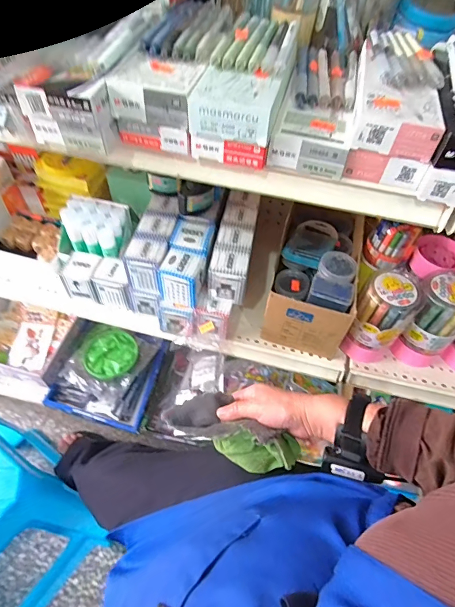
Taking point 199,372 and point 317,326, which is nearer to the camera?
point 317,326

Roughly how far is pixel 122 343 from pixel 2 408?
466 mm

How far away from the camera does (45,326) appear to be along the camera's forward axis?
3.473ft

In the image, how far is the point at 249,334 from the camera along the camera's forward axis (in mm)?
626

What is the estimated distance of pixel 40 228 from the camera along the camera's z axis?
0.715 metres

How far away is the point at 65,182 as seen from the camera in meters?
0.708

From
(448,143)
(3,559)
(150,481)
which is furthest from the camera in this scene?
(3,559)

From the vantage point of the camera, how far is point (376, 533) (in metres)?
0.225

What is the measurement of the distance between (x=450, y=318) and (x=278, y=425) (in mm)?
282

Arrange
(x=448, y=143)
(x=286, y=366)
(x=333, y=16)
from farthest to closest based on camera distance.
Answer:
(x=286, y=366) → (x=333, y=16) → (x=448, y=143)

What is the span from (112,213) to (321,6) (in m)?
0.416

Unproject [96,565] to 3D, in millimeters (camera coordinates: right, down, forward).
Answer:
(-318, 634, 910)

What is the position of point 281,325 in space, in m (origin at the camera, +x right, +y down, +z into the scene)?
(0.083, 0.033, 0.573)

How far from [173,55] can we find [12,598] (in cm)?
113.6

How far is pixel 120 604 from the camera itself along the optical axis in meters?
0.410

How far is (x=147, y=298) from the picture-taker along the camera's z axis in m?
0.593

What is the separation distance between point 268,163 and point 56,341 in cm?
88.6

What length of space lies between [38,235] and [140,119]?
45.5 cm

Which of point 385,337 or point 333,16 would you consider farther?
point 385,337

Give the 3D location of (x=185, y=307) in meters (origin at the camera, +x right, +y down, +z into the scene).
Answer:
(-0.064, 0.006, 0.571)

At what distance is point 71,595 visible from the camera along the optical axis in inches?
34.26

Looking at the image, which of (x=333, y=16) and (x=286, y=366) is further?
(x=286, y=366)

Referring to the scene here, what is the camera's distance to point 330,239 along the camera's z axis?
678 millimetres
